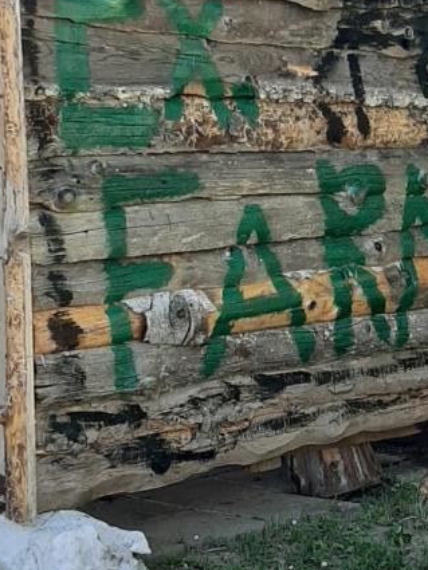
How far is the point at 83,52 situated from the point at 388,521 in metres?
2.58

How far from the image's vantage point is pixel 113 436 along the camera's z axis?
17.4 feet

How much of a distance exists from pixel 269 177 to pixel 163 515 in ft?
5.69

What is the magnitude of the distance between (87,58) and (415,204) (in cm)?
212

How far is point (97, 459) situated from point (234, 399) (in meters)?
0.77

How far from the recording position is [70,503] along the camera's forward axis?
519 cm

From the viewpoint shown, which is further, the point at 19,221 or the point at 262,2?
the point at 262,2

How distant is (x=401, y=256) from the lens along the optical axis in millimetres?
6508

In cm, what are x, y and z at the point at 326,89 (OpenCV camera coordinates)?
(53, -92, 610)

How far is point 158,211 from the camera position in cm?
543

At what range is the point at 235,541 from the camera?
5.85 meters

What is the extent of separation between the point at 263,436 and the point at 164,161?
1351 mm

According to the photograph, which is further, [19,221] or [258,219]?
[258,219]

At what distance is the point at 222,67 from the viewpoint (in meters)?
5.64

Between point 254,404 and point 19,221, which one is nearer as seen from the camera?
point 19,221

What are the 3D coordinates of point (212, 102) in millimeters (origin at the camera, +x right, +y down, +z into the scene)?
(-6, -784, 5624)

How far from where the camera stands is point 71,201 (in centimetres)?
509

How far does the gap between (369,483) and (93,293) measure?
2.17m

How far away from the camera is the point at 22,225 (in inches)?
194

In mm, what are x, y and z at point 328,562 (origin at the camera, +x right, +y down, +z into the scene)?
(470, 1139, 5478)

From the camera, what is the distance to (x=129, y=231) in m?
5.31
